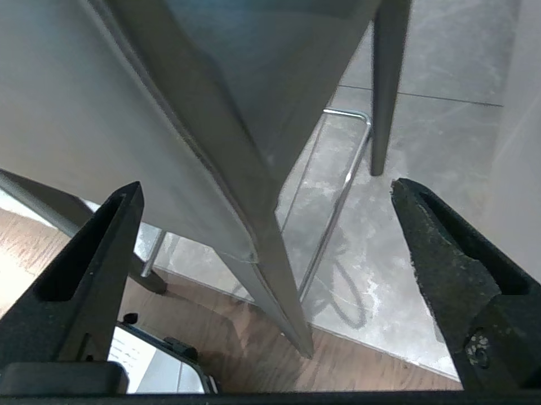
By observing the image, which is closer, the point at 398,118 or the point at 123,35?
the point at 123,35

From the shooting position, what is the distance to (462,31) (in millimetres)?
965

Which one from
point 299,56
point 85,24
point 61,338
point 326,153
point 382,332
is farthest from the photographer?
point 326,153

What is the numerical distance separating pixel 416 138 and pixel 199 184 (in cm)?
78.2

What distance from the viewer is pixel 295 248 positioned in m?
0.779

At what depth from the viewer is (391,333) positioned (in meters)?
0.673

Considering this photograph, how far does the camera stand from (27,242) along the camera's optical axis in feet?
2.965

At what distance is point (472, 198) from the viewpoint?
2.478ft

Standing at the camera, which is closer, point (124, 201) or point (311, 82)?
point (124, 201)

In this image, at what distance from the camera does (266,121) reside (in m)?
0.223

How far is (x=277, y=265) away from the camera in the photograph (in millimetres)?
297

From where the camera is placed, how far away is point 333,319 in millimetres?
699

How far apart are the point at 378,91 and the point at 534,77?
0.717ft

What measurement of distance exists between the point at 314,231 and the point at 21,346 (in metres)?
0.740

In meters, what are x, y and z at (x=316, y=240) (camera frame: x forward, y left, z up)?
(0.777, -0.094, -0.080)

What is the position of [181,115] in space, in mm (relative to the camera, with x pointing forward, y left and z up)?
(127, 32, 31)

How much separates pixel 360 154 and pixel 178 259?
48.1 cm
